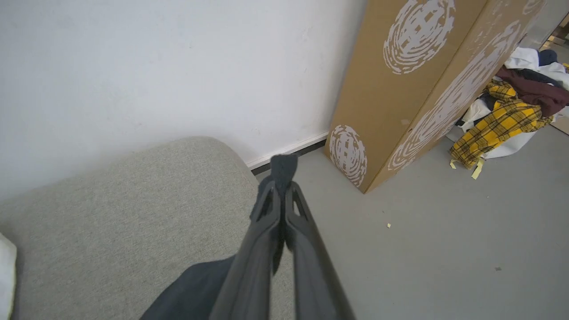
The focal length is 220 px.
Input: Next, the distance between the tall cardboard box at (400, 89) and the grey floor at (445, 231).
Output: 0.516 m
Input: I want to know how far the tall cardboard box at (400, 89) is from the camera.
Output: 0.536 m
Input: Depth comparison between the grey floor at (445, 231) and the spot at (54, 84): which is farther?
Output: the grey floor at (445, 231)
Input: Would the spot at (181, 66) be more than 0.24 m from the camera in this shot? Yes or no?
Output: yes
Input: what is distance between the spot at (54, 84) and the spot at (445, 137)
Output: 1.321 m
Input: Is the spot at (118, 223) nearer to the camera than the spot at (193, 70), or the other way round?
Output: the spot at (118, 223)
